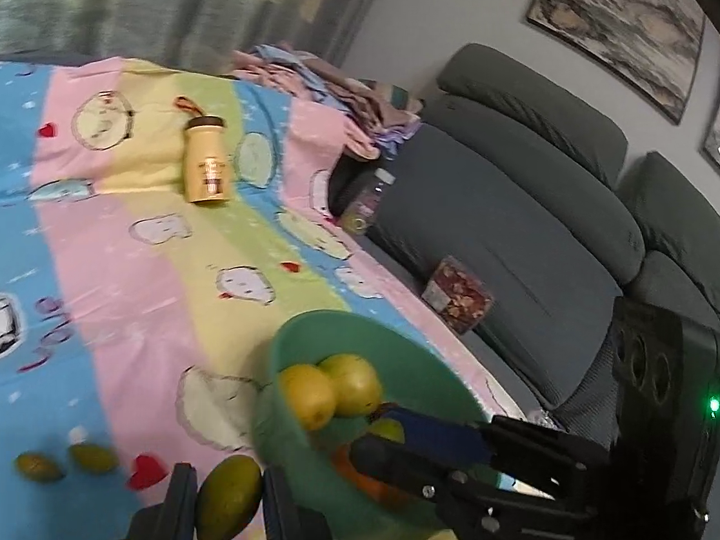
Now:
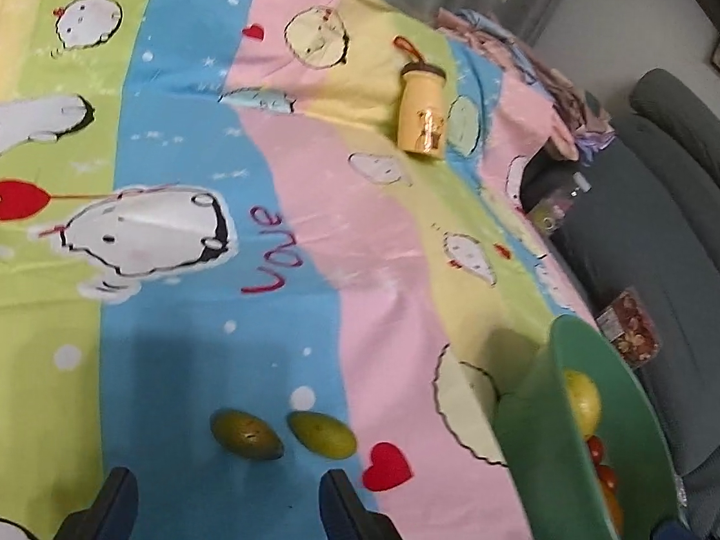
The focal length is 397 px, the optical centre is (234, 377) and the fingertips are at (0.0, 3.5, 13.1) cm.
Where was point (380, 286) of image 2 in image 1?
[128, 339]
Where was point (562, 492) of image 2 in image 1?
[294, 458]
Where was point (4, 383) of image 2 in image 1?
out of view
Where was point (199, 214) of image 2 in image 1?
out of view
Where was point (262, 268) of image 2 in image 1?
[39, 349]
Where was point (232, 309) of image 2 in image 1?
[16, 384]
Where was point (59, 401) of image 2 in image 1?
out of view
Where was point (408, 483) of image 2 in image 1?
[164, 479]
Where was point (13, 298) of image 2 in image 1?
out of view
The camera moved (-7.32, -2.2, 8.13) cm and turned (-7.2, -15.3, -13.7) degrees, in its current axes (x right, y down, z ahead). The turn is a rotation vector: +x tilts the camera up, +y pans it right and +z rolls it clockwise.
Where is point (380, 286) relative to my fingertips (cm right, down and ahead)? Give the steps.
Same point in image 1: (128, 339)
Lens distortion: too large to triangulate
Depth by eye ~ 21.7 cm
Right of the camera ~ 8.5 cm
Down from the camera ~ -5.3 cm
From the fingertips = (right, down, depth) - fingertips = (8.5, -5.3, 21.7) - (0.0, 3.5, 13.1) = (8.5, -8.8, 8.6) cm
Would the fingertips close on that exact spot? no
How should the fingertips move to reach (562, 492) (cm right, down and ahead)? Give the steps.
Same point in image 1: (294, 458)
Lens distortion: too large to triangulate
Depth by eye ~ 13.7 cm
Right of the camera ~ 15.9 cm
Down from the camera ~ 5.6 cm
From the fingertips = (right, down, depth) - fingertips = (15.9, 5.6, 13.7) - (0.0, 3.5, 13.1) = (15.9, 2.1, 0.6) cm
Would the fingertips close on that exact spot? no
